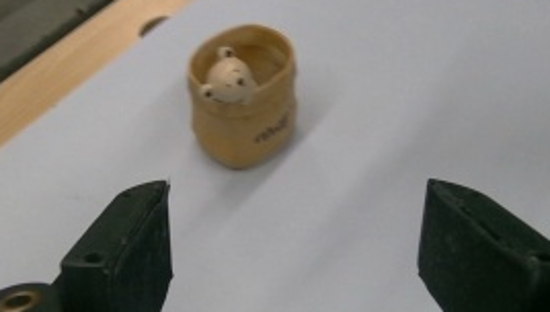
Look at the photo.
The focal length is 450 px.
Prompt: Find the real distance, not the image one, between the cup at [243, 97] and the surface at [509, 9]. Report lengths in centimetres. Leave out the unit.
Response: 31.3

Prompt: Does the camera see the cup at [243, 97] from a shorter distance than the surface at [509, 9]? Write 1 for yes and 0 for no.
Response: 1

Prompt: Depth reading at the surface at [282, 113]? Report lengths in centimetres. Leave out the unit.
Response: 33.2

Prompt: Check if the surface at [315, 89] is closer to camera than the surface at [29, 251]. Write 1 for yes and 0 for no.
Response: 0

